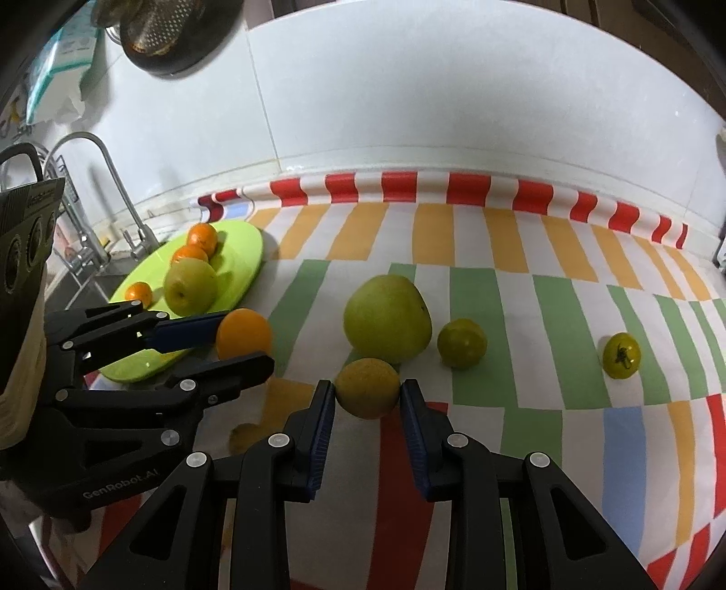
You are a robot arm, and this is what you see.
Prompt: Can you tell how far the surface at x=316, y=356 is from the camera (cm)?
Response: 17.4 cm

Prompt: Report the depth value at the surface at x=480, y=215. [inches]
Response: 10.4 in

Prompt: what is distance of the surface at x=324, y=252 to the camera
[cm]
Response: 25.0 cm

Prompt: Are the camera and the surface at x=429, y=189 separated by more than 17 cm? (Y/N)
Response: Y

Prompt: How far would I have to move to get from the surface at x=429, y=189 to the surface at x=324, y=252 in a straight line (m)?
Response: 0.134 m

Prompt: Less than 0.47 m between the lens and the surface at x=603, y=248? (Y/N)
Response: Y

